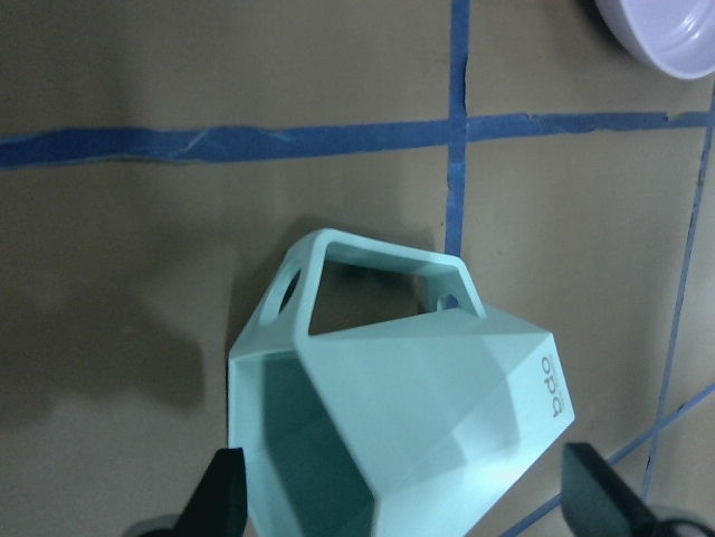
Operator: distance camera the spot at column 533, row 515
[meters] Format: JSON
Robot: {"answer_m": 0.325}
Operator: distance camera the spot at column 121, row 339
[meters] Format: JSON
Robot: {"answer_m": 0.150}
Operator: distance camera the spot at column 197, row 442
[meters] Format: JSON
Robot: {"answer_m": 0.172}
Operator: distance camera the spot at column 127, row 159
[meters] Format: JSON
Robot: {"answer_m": 0.140}
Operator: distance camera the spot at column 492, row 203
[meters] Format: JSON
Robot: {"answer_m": 0.233}
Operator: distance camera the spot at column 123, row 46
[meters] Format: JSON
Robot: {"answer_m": 0.133}
